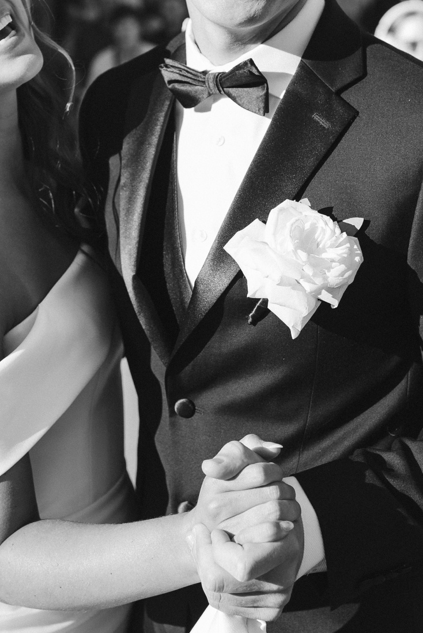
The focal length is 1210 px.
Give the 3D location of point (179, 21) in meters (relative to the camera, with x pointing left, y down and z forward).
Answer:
(0.37, -3.47, 14.00)

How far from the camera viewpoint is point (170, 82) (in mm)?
1989

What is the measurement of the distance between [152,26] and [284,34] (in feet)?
38.7

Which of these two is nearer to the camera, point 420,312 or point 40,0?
point 420,312

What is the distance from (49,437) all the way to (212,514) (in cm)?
59

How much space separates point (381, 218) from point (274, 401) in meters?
0.33

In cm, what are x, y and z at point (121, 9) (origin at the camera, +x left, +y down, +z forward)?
(77, -263, 1017)

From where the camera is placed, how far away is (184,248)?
1953 millimetres

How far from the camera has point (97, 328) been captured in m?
2.13

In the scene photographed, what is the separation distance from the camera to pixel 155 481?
214cm

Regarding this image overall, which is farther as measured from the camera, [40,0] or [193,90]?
[40,0]

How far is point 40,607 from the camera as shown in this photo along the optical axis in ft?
6.34

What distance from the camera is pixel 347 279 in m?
1.70

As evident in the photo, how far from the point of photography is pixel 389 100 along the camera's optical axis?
6.09ft

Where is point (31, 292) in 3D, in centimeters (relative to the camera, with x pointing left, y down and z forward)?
(31, -4, 210)

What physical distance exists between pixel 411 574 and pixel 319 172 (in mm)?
655

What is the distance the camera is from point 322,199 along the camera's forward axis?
1845 mm

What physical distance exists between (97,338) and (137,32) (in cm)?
857

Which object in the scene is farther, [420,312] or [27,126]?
[27,126]

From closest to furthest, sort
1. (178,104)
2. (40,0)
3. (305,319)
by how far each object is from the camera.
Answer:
(305,319) < (178,104) < (40,0)

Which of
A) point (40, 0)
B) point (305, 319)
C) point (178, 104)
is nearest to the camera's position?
point (305, 319)

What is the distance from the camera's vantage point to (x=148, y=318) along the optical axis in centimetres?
194

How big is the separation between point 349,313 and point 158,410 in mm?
400
